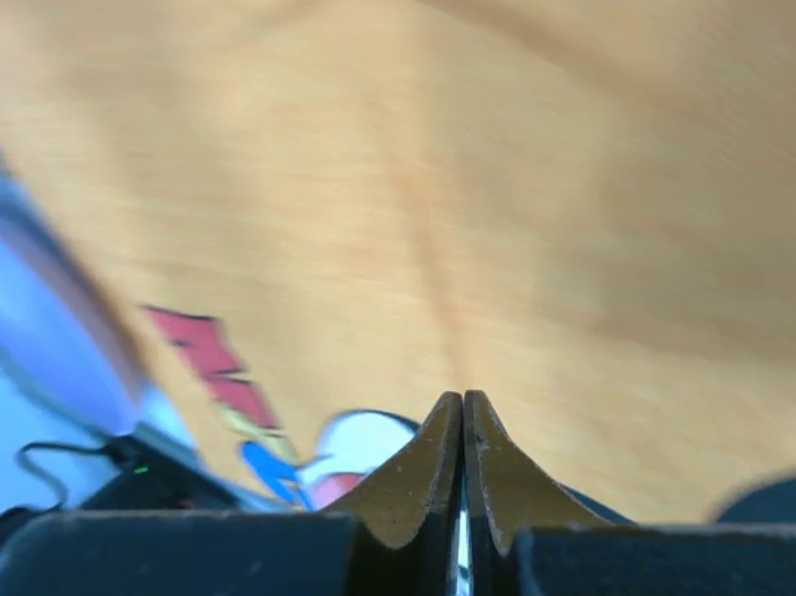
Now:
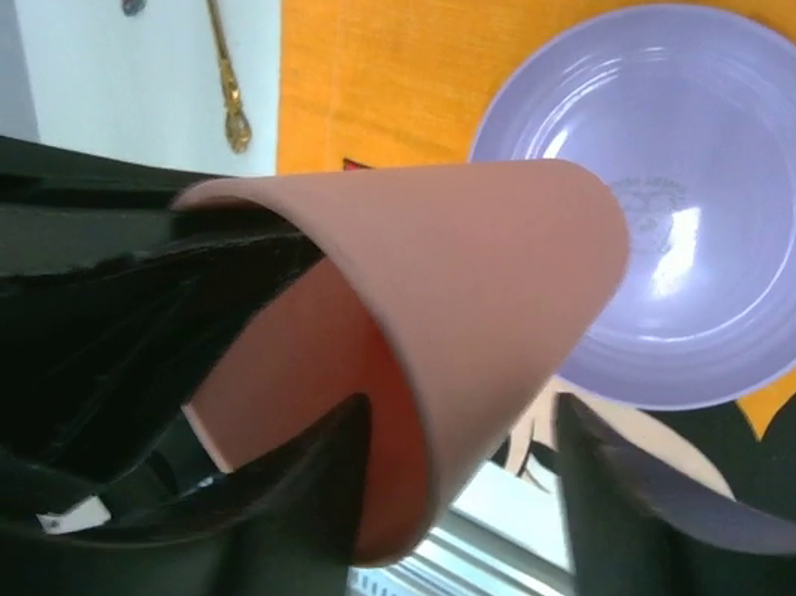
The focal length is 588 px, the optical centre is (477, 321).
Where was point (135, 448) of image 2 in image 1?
moved
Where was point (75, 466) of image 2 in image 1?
moved
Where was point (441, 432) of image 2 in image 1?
moved
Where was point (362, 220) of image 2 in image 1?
moved
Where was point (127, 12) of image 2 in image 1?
out of view
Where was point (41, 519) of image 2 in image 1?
moved
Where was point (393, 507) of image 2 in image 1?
moved
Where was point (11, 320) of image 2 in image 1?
moved
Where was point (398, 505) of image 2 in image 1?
moved
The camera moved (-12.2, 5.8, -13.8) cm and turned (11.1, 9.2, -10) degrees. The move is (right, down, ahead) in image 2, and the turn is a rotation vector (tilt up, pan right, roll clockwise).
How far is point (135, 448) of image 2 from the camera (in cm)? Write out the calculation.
In image 1: it moved, so can't triangulate
Estimated depth ~ 13.0 cm
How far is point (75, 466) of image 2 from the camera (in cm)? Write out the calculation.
In image 1: it moved, so can't triangulate
Estimated depth ~ 11.8 cm
